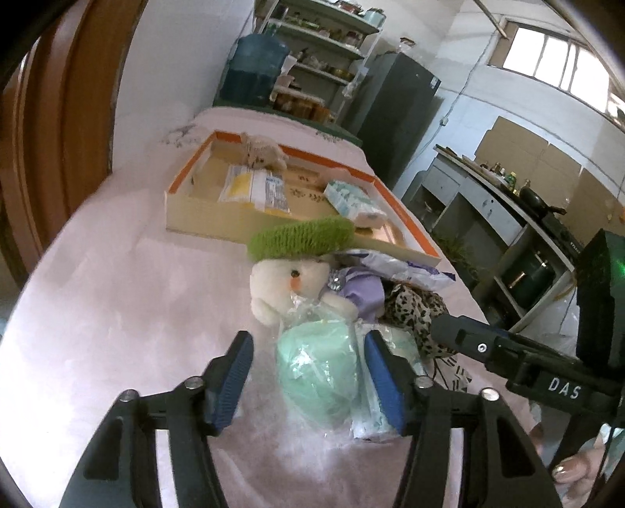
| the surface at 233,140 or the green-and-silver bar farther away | not in this picture |
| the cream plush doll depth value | 13.8 cm |
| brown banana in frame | no |
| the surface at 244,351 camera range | 10.2 cm |
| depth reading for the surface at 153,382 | 9.3 cm |
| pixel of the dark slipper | not in view |
